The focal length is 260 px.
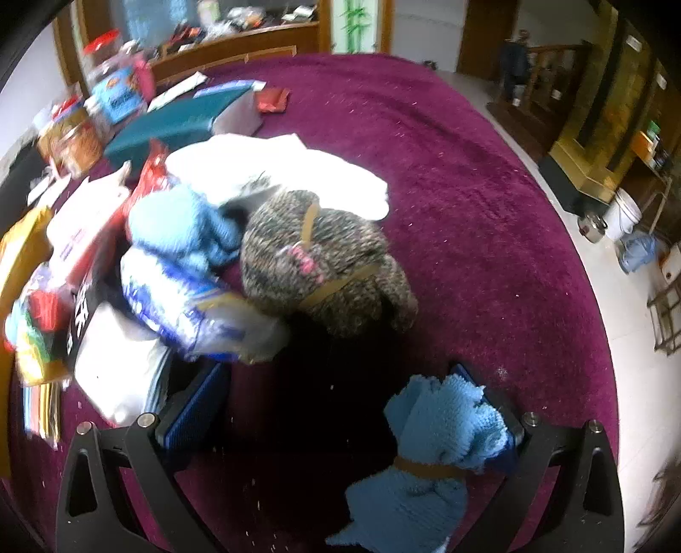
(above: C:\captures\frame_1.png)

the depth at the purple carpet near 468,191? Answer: Roughly 17.1 centimetres.
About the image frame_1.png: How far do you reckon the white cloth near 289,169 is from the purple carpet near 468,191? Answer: Roughly 13.3 centimetres in a straight line.
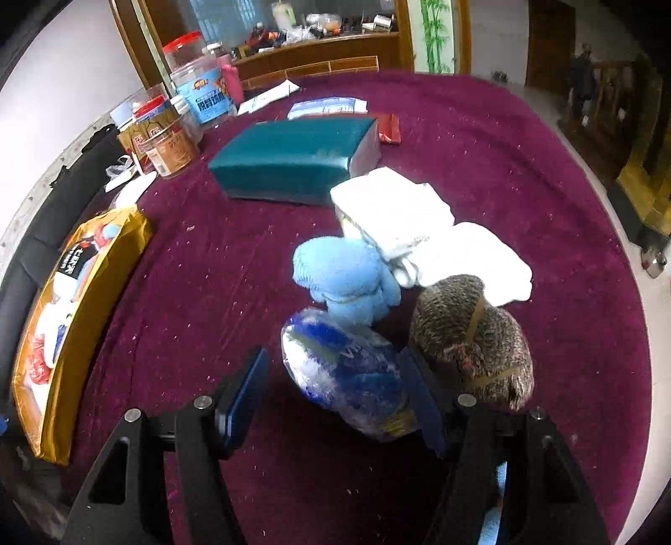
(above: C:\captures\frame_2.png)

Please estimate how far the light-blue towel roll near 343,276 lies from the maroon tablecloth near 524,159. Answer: Estimated: 27.9 centimetres.
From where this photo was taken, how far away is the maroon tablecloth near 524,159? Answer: The camera is 21.7 centimetres from the maroon tablecloth near 524,159.
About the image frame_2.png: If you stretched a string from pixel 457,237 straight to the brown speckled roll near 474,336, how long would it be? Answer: I get 5.6 centimetres.
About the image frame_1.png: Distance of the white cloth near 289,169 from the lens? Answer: About 11.9 centimetres.
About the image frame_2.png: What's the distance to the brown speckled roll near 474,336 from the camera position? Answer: Roughly 9.5 centimetres from the viewpoint.
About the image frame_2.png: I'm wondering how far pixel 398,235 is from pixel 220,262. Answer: 15.3 centimetres or so.
